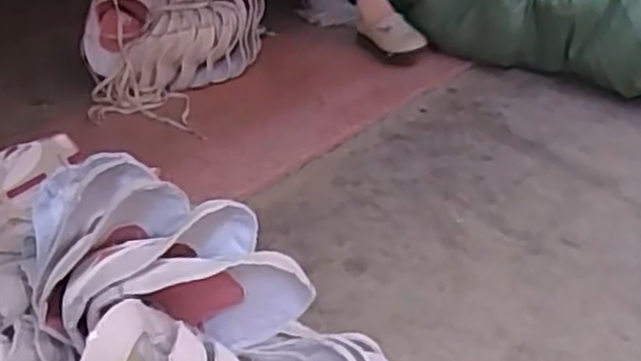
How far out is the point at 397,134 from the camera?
1.561m

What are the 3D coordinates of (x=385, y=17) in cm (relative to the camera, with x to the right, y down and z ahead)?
(15.2, -38.6, 178.9)

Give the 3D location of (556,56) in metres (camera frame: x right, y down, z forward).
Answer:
(0.522, -0.276, 1.698)

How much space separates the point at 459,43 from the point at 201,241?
4.167 feet

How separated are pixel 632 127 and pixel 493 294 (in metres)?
0.673

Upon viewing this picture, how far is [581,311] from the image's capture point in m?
1.125

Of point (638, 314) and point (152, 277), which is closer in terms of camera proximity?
point (152, 277)

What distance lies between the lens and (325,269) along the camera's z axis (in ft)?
3.855

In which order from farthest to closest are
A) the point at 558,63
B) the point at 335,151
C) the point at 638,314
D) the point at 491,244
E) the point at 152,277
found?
the point at 558,63 → the point at 335,151 → the point at 491,244 → the point at 638,314 → the point at 152,277

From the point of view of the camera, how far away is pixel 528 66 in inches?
70.02

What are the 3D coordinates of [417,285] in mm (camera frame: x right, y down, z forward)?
(144, 156, 1158)

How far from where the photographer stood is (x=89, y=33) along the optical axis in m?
1.655

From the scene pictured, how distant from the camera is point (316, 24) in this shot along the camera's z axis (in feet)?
6.692

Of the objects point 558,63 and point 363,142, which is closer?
point 363,142

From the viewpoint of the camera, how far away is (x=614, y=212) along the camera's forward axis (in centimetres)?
133.1

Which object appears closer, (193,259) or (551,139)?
(193,259)

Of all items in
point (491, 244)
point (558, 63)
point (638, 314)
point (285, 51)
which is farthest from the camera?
point (285, 51)

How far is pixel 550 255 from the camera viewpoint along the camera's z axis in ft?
4.040

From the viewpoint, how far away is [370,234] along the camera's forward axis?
49.30 inches

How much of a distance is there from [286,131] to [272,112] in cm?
10.9

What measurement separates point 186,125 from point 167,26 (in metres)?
0.247

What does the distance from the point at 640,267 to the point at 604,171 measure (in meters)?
0.289

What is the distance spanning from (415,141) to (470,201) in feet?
0.768
